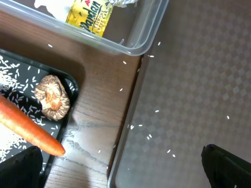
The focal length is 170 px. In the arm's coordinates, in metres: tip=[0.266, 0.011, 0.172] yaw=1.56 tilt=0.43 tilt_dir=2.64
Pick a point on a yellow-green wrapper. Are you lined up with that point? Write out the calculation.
Yellow-green wrapper: at (91, 16)
Spot straight below the gripper: (98, 105)
Error right in the image: about -0.010 m
Error up in the image: about 0.131 m
Image right, in the arm's axes = (cos(yaw), sin(yaw)) = (cos(1.56), sin(1.56)) = (0.011, 1.000)
Image up, in the arm's axes = (-sin(yaw), cos(yaw)) = (-1.000, 0.011)
Move = error right * image right + error up * image up = -0.010 * (0.011, 1.000) + 0.131 * (-1.000, 0.011) = (-0.131, -0.009) m
New position = tip + move = (0.266, 0.011) + (-0.131, -0.009) = (0.135, 0.002) m
Distance to move = sqrt((-0.131)^2 + (-0.009)^2) = 0.131 m
Lined up (within 0.02 m)? 0.131 >= 0.02, so no
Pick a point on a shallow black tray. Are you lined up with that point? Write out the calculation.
Shallow black tray: at (71, 83)
Spot straight below the gripper: (98, 105)
Error right in the image: about -0.039 m
Error up in the image: about 0.037 m
Image right, in the arm's axes = (cos(yaw), sin(yaw)) = (cos(1.56), sin(1.56)) = (0.011, 1.000)
Image up, in the arm's axes = (-sin(yaw), cos(yaw)) = (-1.000, 0.011)
Move = error right * image right + error up * image up = -0.039 * (0.011, 1.000) + 0.037 * (-1.000, 0.011) = (-0.037, -0.039) m
New position = tip + move = (0.266, 0.011) + (-0.037, -0.039) = (0.229, -0.028) m
Distance to move = sqrt((-0.037)^2 + (-0.039)^2) = 0.054 m
Lined up (within 0.02 m)? 0.054 >= 0.02, so no
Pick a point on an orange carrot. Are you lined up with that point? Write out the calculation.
Orange carrot: at (16, 121)
Spot straight below the gripper: (98, 105)
Error right in the image: about -0.103 m
Error up in the image: about -0.010 m
Image right, in the arm's axes = (cos(yaw), sin(yaw)) = (cos(1.56), sin(1.56)) = (0.011, 1.000)
Image up, in the arm's axes = (-sin(yaw), cos(yaw)) = (-1.000, 0.011)
Move = error right * image right + error up * image up = -0.103 * (0.011, 1.000) + (-0.010) * (-1.000, 0.011) = (0.009, -0.103) m
New position = tip + move = (0.266, 0.011) + (0.009, -0.103) = (0.275, -0.092) m
Distance to move = sqrt(0.009^2 + (-0.103)^2) = 0.103 m
Lined up (within 0.02 m)? 0.103 >= 0.02, so no
